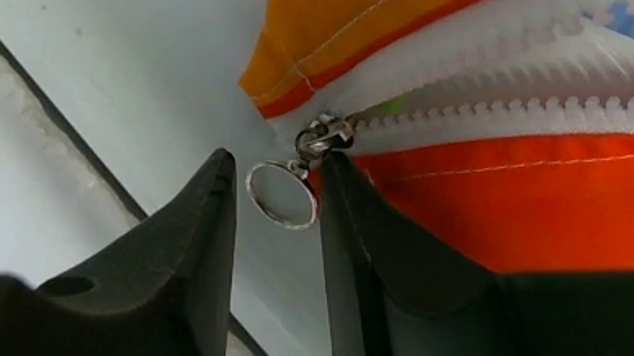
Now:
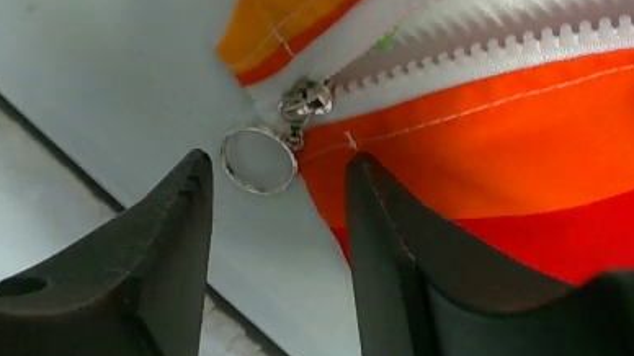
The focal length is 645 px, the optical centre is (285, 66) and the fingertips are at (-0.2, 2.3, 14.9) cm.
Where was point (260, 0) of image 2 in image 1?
[280, 37]
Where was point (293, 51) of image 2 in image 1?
[314, 87]
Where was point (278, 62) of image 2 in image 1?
[299, 97]
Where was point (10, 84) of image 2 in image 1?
[59, 95]
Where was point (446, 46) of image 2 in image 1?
[471, 102]
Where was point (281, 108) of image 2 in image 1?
[301, 141]
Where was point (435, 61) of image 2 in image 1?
[456, 111]
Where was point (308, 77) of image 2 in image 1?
[328, 112]
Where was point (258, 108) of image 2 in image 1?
[280, 140]
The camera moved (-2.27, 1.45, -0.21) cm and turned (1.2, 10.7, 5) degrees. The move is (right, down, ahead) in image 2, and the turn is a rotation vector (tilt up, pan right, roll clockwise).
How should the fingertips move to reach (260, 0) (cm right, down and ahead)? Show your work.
Match in image 1: (280, 37)
Lens distortion: small
Corrected for the turn = (280, 37) rotated by (-1.2, -10.7, -5) degrees = (156, 56)
Parallax in x = 156 - 260 = -104 px
Pixels from centre = 156 - 285 = -129 px
Depth = (focal length × move right - pixels from centre × move ahead) / parallax = (645 × (-2.27) - (-129) × (-0.21)) / (-104) = (-1464.15 - 27.09) / (-104) = -1491.24 / (-104) = 14.3 cm
Right of the camera = (x - centre x) × depth / focal length = (260 - 285) × 14.3 / 645 = -0.6 cm
Down from the camera = (y - centre y) × depth / focal length = (0 - 66) × 14.3 / 645 = -1.5 cm
From the fingertips = (right, down, depth) - fingertips = (-0.6, -1.5, 14.3) - (-0.2, 2.3, 14.9) = (-0.4, -3.8, -0.6) cm
Between the fingers? no
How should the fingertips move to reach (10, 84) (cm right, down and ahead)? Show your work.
Match in image 1: (59, 95)
Lens distortion: small
Corrected for the turn = (59, 95) rotated by (-1.2, -10.7, -5) degrees = (-83, 139)
Parallax in x = -83 - 10 = -93 px
Pixels from centre = -83 - 285 = -368 px
Depth = (focal length × move right - pixels from centre × move ahead) / parallax = (645 × (-2.27) - (-368) × (-0.21)) / (-93) = (-1464.15 - 77.28) / (-93) = -1541.43 / (-93) = 16.6 cm
Right of the camera = (x - centre x) × depth / focal length = (10 - 285) × 16.6 / 645 = -7.1 cm
Down from the camera = (y - centre y) × depth / focal length = (84 - 66) × 16.6 / 645 = 0.5 cm
From the fingertips = (right, down, depth) - fingertips = (-7.1, 0.5, 16.6) - (-0.2, 2.3, 14.9) = (-6.9, -1.8, 1.7) cm
Between the fingers? no
